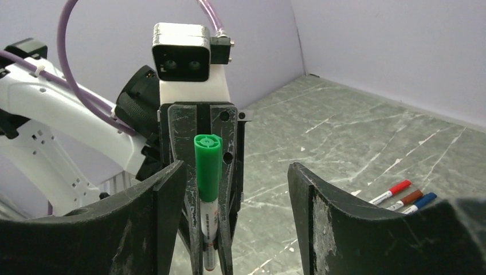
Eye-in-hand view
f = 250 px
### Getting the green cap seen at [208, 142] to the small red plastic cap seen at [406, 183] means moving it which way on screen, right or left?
Right.

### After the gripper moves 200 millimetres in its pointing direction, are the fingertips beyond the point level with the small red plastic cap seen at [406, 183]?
Yes.

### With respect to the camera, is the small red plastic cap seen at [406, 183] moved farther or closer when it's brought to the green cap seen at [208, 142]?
Closer.

